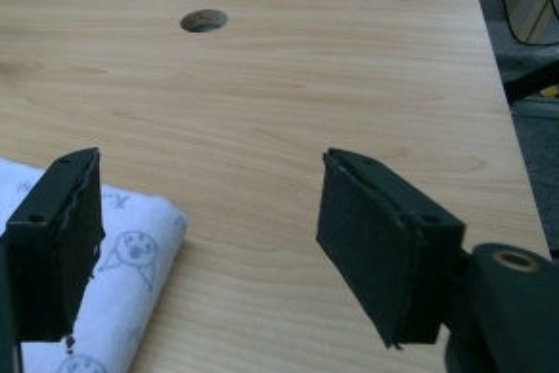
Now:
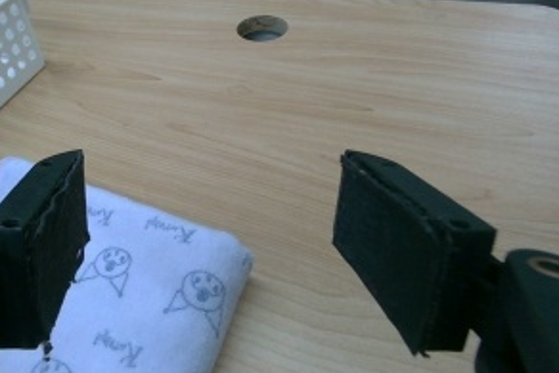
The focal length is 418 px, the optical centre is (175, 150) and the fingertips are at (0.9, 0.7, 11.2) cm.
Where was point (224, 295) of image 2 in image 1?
[157, 252]
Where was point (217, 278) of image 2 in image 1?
[149, 237]
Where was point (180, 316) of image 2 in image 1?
[114, 273]
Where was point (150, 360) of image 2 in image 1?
[85, 314]
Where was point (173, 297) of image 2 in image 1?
[108, 256]
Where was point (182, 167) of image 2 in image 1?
[126, 149]
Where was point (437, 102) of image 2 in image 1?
[361, 76]
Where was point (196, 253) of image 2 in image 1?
[129, 216]
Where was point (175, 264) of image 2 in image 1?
[110, 227]
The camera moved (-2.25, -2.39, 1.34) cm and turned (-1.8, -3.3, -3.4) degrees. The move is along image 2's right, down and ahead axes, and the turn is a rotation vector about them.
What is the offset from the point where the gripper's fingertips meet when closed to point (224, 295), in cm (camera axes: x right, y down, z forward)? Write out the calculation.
Same point in image 1: (157, 252)
Lens distortion: small
Without the rotation = (157, 252) rotated by (1.8, 3.3, 3.4) degrees = (176, 238)
Shift in y = 238 - 295 = -57 px
Pixels from centre = 238 - 150 = 88 px
Depth = (focal length * move down - pixels from centre * move ahead) / shift = (418 * (-2.39) - 88 * 1.34) / (-57) = (-999.02 - 117.92) / (-57) = -1116.94 / (-57) = 19.6 cm
Right of the camera = (x - centre x) * depth / focal length = (224 - 175) * 19.6 / 418 = 2.3 cm
Down from the camera = (y - centre y) * depth / focal length = (295 - 150) * 19.6 / 418 = 6.8 cm
Offset = (right, down, depth) - fingertips = (2.3, 6.8, 19.6) - (0.9, 0.7, 11.2) = (1.4, 6.1, 8.4) cm
Would closing now pinch that exact spot? no
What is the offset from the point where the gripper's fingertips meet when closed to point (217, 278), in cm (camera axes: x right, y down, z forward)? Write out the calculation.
Same point in image 1: (149, 237)
Lens distortion: small
Without the rotation = (149, 237) rotated by (1.8, 3.3, 3.4) degrees = (168, 222)
Shift in y = 222 - 278 = -56 px
Pixels from centre = 222 - 150 = 72 px
Depth = (focal length * move down - pixels from centre * move ahead) / shift = (418 * (-2.39) - 72 * 1.34) / (-56) = (-999.02 - 96.48) / (-56) = -1095.5 / (-56) = 19.6 cm
Right of the camera = (x - centre x) * depth / focal length = (217 - 175) * 19.6 / 418 = 2.0 cm
Down from the camera = (y - centre y) * depth / focal length = (278 - 150) * 19.6 / 418 = 6.0 cm
Offset = (right, down, depth) - fingertips = (2.0, 6.0, 19.6) - (0.9, 0.7, 11.2) = (1.1, 5.3, 8.4) cm
Would closing now pinch that exact spot? no
